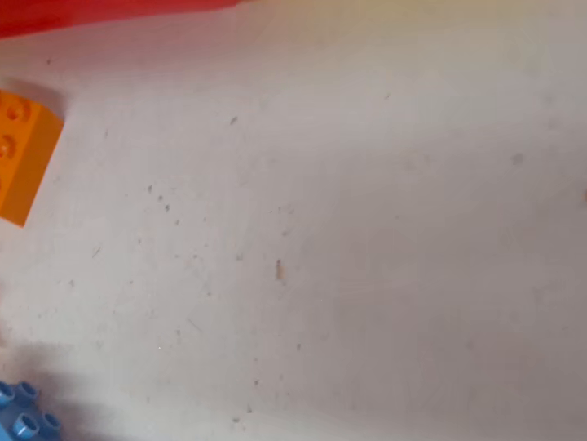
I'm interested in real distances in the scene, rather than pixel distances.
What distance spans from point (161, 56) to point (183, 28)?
0.015 metres

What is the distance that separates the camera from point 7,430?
180mm

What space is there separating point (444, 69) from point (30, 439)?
0.668 feet

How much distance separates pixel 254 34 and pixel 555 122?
117 millimetres

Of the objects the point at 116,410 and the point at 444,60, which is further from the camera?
the point at 444,60

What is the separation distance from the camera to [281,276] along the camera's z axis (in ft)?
0.697

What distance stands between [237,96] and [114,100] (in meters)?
0.055

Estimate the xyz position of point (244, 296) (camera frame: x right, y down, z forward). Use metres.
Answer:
(-0.020, 0.028, 0.212)

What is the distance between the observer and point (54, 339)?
0.708 ft

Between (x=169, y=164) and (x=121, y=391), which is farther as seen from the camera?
(x=169, y=164)

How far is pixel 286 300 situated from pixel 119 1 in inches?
4.88

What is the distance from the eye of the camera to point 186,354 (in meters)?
0.209

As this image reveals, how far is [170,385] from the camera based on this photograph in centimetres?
20.6

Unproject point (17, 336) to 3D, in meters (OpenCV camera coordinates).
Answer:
(-0.120, 0.047, 0.218)

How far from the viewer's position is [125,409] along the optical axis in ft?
0.675

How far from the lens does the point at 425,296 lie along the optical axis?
0.205 m

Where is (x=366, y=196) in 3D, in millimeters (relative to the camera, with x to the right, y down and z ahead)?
(25, -7, 217)

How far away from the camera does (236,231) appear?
219mm

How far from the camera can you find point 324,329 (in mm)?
206

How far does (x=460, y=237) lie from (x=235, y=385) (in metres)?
0.096

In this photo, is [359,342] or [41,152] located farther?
[41,152]
